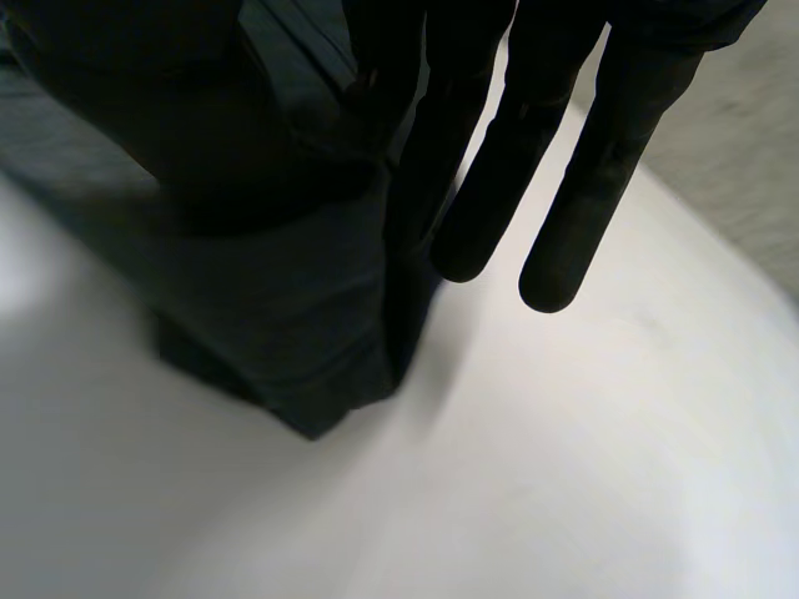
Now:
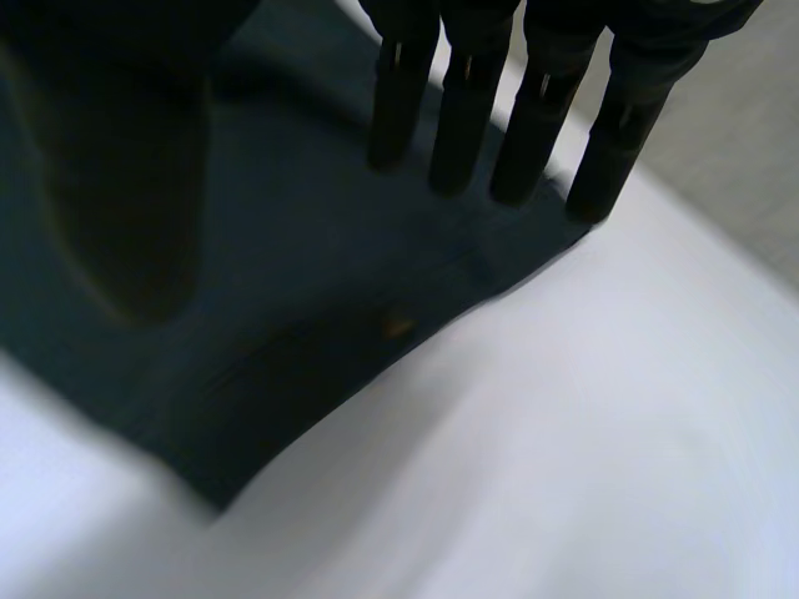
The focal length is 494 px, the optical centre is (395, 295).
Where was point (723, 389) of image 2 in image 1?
[663, 281]
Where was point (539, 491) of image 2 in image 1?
[512, 371]
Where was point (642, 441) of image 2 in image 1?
[605, 322]
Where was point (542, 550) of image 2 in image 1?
[523, 439]
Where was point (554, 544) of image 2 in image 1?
[536, 432]
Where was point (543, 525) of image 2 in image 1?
[521, 411]
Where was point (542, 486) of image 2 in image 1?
[514, 366]
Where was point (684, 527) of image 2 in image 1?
[657, 408]
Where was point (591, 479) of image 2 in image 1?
[563, 360]
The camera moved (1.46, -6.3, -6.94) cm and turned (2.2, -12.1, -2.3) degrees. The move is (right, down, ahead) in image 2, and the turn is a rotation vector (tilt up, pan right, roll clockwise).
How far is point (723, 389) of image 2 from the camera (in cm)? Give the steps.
Same point in image 1: (663, 281)
Lens distortion: small
With the camera's turn undone = (663, 281) rotated by (-2.2, 12.1, 2.3) degrees = (818, 314)
Parallax in x = 818 - 723 = 95 px
Pixels from centre = 818 - 395 = 423 px
Depth = (focal length * move right - pixels from centre * move ahead) / parallax = (494 * 1.46 - 423 * (-6.94)) / 95 = (721.24 - (-2935.62)) / 95 = 3656.86 / 95 = 38.5 cm
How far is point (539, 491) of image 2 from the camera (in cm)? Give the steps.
Same point in image 1: (512, 371)
Lens distortion: small
With the camera's turn undone = (512, 371) rotated by (-2.2, 12.1, 2.3) degrees = (627, 405)
Parallax in x = 627 - 539 = 88 px
Pixels from centre = 627 - 395 = 232 px
Depth = (focal length * move right - pixels from centre * move ahead) / parallax = (494 * 1.46 - 232 * (-6.94)) / 88 = (721.24 - (-1610.08)) / 88 = 2331.32 / 88 = 26.5 cm
